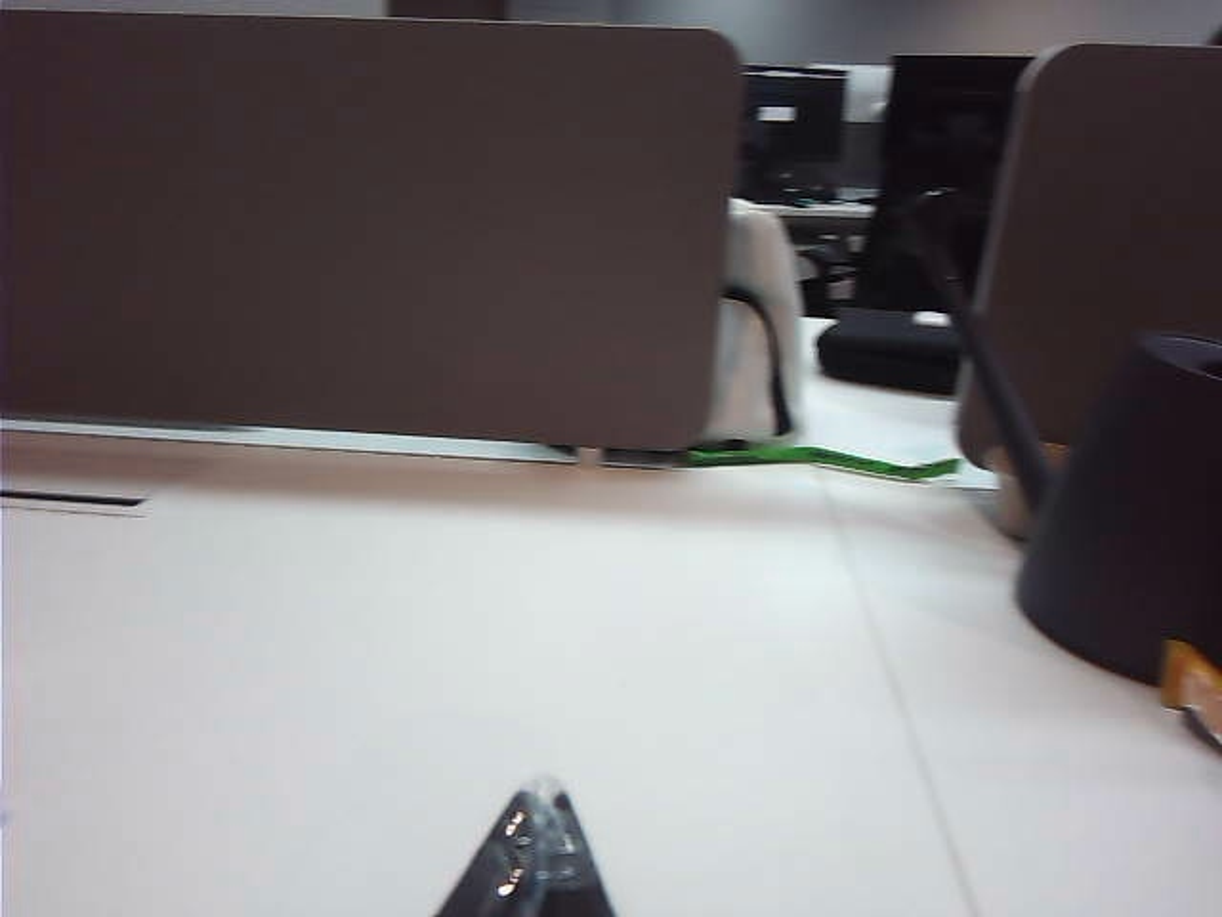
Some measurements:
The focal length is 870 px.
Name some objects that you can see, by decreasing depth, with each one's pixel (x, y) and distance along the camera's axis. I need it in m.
1. black computer monitor: [791, 115], 3.806 m
2. black computer monitor: [946, 125], 3.017 m
3. green strap: [785, 453], 0.777 m
4. white bag: [760, 367], 0.776 m
5. brown desk divider panel: [424, 228], 0.674 m
6. brown desk divider panel: [1106, 222], 0.634 m
7. black desk lamp: [1123, 558], 0.472 m

